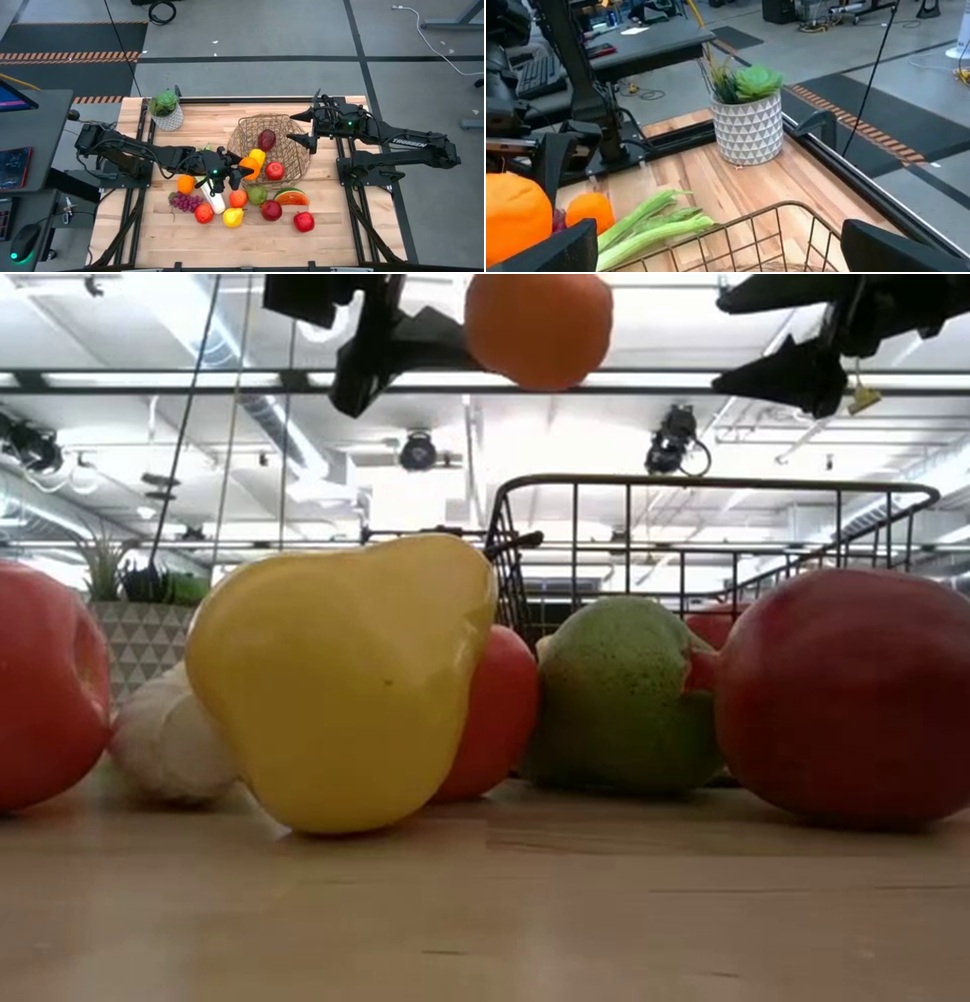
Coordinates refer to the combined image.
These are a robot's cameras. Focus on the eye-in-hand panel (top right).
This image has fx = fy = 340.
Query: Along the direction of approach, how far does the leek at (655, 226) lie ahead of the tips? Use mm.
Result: Close to 358 mm.
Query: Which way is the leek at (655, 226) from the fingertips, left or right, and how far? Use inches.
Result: From here, 2.7 in to the left.
